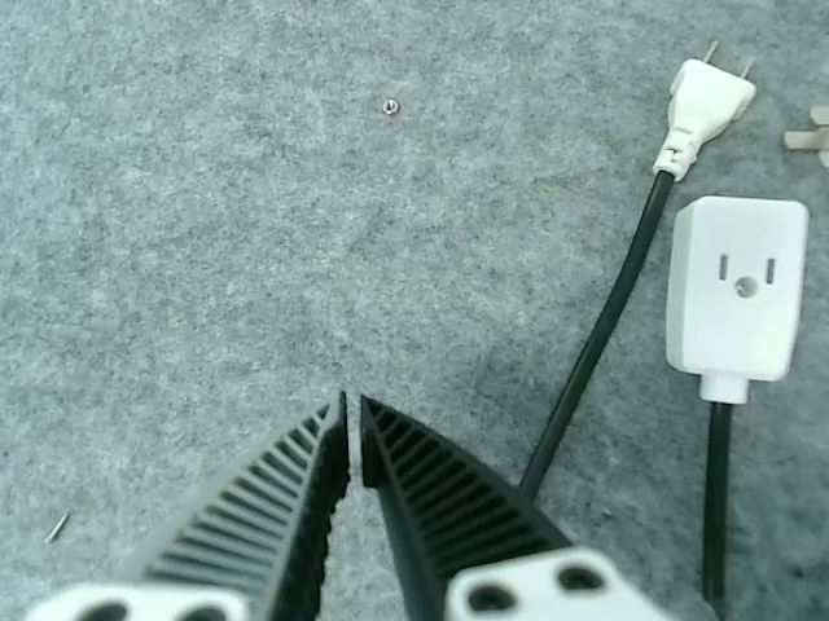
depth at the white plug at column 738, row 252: 158mm
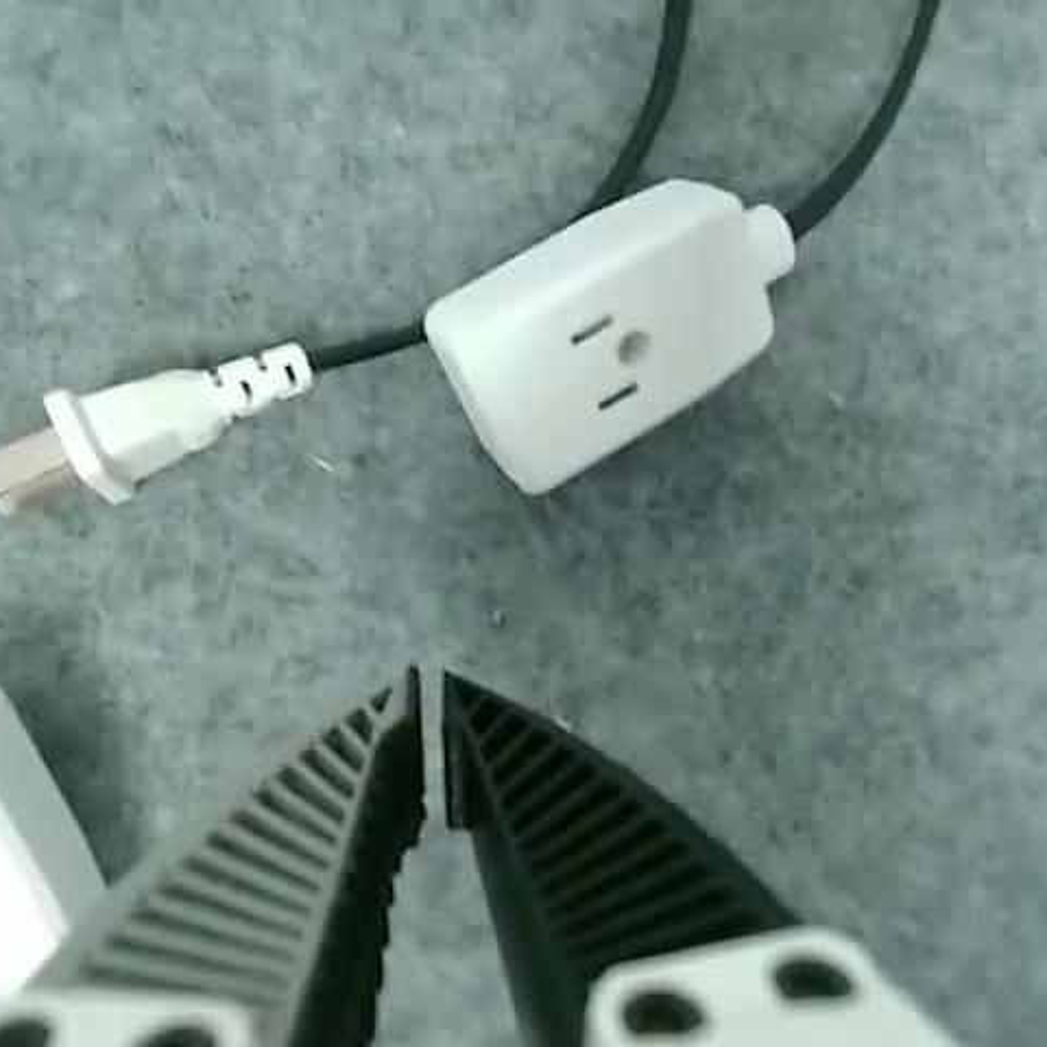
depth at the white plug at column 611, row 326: 144mm
